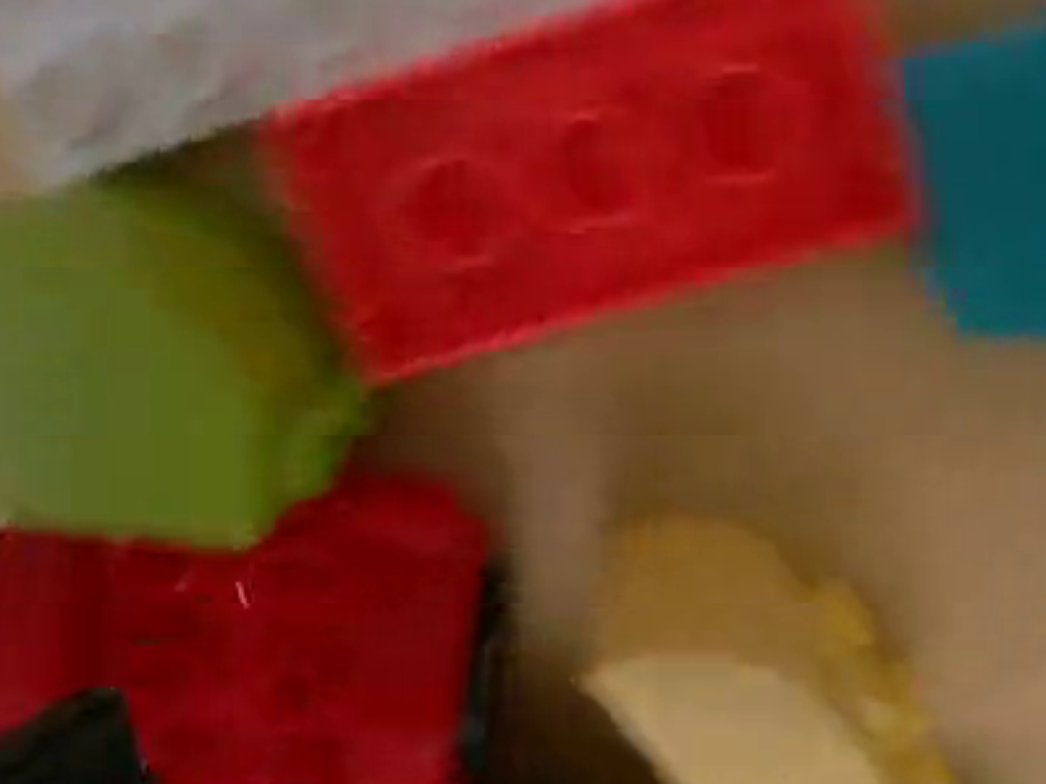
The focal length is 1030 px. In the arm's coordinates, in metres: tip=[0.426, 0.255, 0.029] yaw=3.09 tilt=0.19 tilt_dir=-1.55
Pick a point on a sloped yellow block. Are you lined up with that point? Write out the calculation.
Sloped yellow block: at (748, 680)
Going straight down, the gripper lands at: (640, 614)
Error right in the picture ≈ 0.011 m
Error up in the picture ≈ -0.005 m
Picture right, in the arm's axes = (cos(yaw), sin(yaw)) = (cos(3.09), sin(3.09)) = (-0.999, 0.052)
Picture up, in the arm's axes = (-sin(yaw), cos(yaw)) = (-0.052, -0.999)
Move = error right × picture right + error up × picture up = 0.011 × (-0.999, 0.052) + (-0.005) × (-0.052, -0.999) = (-0.011, 0.006) m
Target = tip + move = (0.426, 0.255) + (-0.011, 0.006) = (0.415, 0.261) m
Distance to move = √((-0.011)² + 0.006²) = 0.013 m
Lined up (within 0.02 m)? 0.013 < 0.02, so yes
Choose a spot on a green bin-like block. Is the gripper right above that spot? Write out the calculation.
Green bin-like block: at (166, 389)
Going straight down, the gripper lands at: (640, 614)
Error right in the picture ≈ -0.049 m
Error up in the picture ≈ 0.029 m
Picture right, in the arm's axes = (cos(yaw), sin(yaw)) = (cos(3.09), sin(3.09)) = (-0.999, 0.052)
Picture up, in the arm's axes = (-sin(yaw), cos(yaw)) = (-0.052, -0.999)
Move = error right × picture right + error up × picture up = -0.049 × (-0.999, 0.052) + 0.029 × (-0.052, -0.999) = (0.047, -0.032) m
Target = tip + move = (0.426, 0.255) + (0.047, -0.032) = (0.473, 0.223) m
Distance to move = √(0.047² + (-0.032)²) = 0.057 m
Lined up (within 0.02 m)? 0.057 ≥ 0.02, so no
